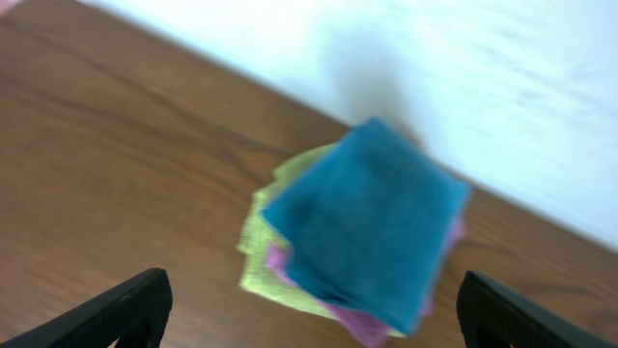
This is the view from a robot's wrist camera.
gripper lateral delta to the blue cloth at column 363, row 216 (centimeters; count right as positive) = 4.3
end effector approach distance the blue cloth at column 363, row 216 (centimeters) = 14.4
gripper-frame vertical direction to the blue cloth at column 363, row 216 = down
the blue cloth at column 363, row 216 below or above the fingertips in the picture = above
